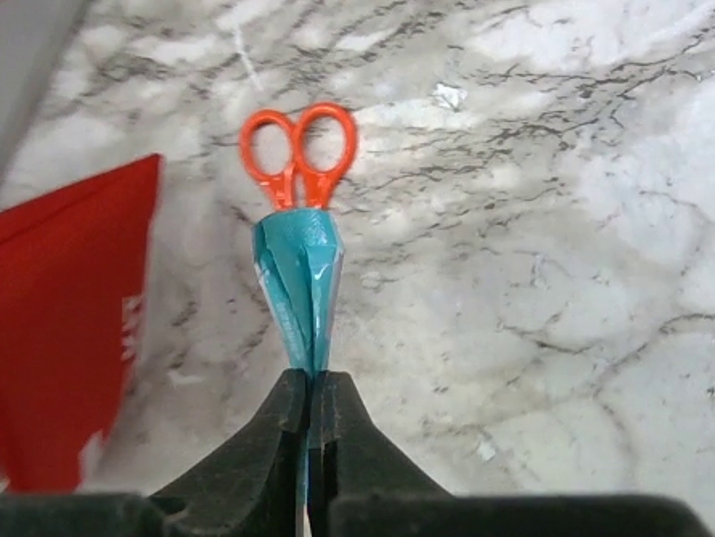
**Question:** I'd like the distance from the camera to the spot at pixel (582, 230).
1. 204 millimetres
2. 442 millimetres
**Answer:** 1

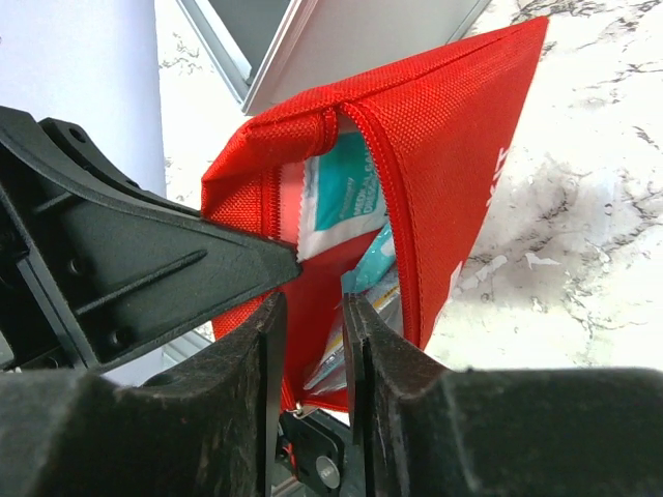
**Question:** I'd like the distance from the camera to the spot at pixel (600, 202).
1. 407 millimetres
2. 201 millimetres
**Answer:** 2

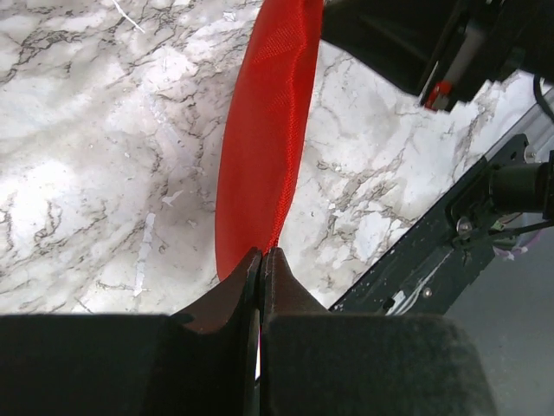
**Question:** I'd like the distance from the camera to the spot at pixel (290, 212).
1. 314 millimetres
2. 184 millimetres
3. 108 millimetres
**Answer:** 1

